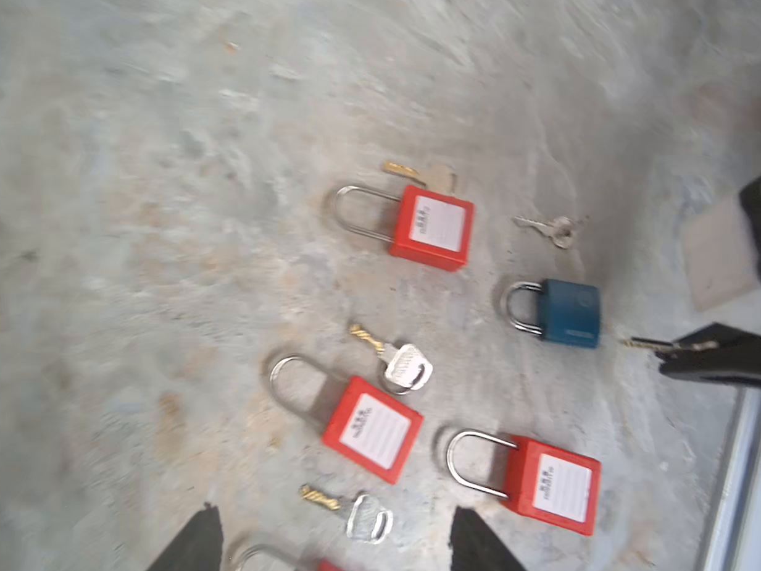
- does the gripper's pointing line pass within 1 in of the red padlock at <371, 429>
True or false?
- False
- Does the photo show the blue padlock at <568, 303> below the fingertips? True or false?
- False
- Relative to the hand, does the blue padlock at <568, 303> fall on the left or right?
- Right
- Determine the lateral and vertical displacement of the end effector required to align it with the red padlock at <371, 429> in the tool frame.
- Right by 0.8 in and down by 3.0 in
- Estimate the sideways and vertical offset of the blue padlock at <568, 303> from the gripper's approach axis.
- Right by 5.9 in and down by 1.4 in
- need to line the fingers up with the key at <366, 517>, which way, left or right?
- Right
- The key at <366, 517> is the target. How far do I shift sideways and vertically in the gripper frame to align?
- Right by 0.8 in and down by 4.9 in
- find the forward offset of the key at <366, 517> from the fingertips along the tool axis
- 3.7 in
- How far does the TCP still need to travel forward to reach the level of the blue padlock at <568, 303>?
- 6.5 in
